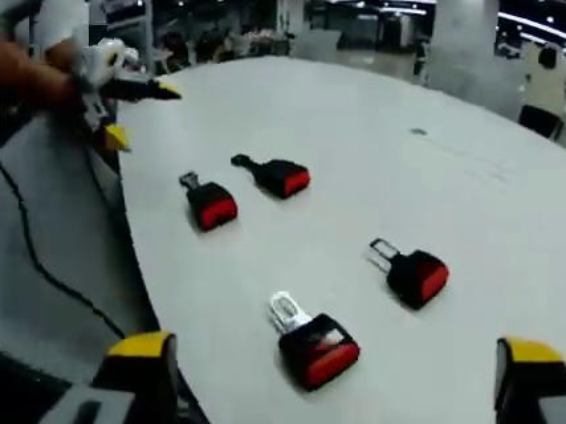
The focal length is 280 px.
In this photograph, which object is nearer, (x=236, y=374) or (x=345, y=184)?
(x=236, y=374)

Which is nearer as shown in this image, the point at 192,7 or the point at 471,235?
the point at 471,235

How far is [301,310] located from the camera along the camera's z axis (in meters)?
0.265

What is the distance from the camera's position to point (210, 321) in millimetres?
279

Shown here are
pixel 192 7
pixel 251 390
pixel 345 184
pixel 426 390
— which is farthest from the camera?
pixel 192 7

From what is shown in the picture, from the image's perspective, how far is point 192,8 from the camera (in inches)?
199.42

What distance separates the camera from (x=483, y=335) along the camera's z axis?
0.625 ft

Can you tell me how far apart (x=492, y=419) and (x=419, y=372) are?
3.14 inches

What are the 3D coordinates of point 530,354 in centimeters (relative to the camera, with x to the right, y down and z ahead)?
(8.9, 5.3, 6.2)

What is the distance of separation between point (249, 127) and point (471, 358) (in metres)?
0.860

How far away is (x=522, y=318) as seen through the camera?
18.6 centimetres

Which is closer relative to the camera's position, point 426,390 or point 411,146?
point 426,390

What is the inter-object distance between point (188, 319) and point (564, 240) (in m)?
0.507

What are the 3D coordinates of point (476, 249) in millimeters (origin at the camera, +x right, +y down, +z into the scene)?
(236, 46, 283)

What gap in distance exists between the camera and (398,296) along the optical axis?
0.850 ft

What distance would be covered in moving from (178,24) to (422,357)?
713.9 cm

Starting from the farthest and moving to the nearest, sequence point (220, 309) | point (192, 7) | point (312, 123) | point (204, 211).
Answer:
point (192, 7) → point (312, 123) → point (204, 211) → point (220, 309)

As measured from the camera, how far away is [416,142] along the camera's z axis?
2.006 ft

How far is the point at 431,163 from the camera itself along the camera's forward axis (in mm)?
501

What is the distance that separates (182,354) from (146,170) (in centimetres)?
62.2

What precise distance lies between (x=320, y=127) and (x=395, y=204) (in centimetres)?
48.0

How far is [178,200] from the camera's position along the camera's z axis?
552 millimetres

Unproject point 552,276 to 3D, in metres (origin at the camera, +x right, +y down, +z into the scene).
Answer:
(0.312, 0.076, 0.209)
